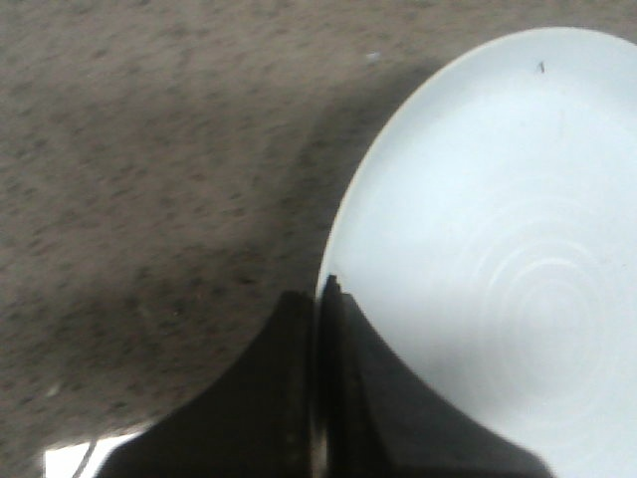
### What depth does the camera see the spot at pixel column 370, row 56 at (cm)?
20.3 centimeters.

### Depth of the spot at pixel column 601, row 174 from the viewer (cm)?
18.6 centimeters.

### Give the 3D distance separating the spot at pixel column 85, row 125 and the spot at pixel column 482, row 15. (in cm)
17.1 centimeters.

